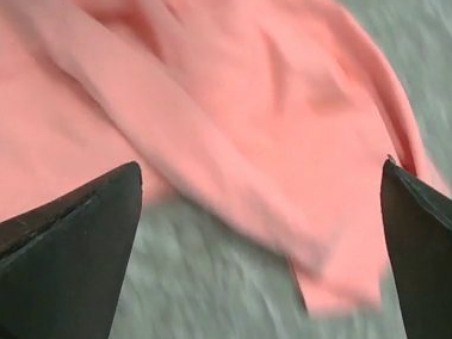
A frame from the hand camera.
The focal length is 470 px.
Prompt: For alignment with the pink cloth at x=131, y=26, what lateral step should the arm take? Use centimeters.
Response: Left: 10.4 cm.

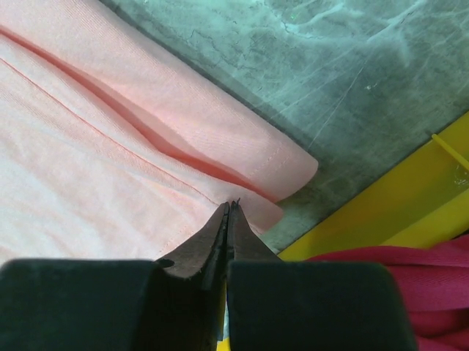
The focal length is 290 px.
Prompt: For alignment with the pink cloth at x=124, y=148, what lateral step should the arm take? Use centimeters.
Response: Left: 5.4 cm.

